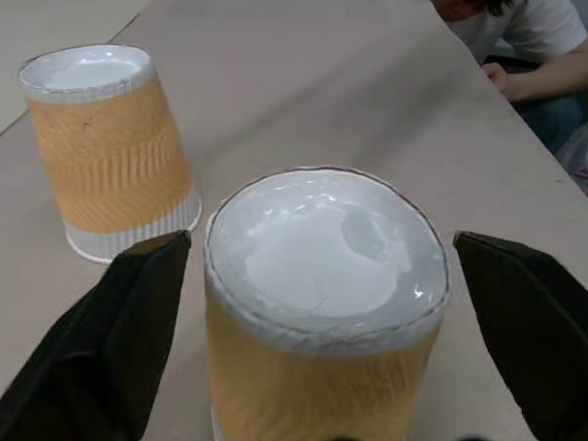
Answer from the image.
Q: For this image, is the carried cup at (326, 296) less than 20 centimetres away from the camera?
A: yes
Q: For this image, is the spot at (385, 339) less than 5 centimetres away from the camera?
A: no
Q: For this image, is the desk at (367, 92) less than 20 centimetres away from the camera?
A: no
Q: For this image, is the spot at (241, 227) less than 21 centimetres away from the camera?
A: yes
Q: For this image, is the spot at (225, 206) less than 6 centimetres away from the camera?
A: no
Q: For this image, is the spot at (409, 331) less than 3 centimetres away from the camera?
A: no
